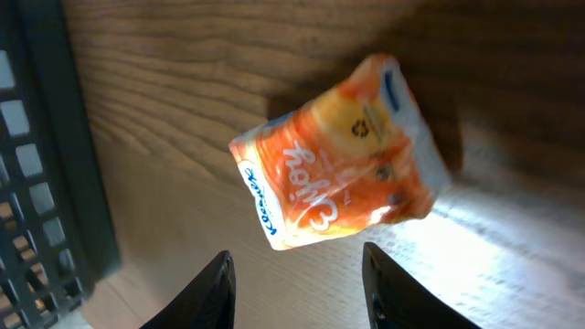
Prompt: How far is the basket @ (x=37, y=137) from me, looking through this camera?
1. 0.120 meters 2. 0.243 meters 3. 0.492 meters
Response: 2

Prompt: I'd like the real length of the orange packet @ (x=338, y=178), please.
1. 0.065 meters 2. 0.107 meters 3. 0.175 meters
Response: 1

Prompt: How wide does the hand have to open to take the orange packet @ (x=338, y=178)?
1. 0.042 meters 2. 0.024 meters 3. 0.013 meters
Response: 1

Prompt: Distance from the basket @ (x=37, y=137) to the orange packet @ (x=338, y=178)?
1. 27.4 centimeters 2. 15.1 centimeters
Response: 1

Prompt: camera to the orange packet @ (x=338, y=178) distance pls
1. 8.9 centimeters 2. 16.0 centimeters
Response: 1

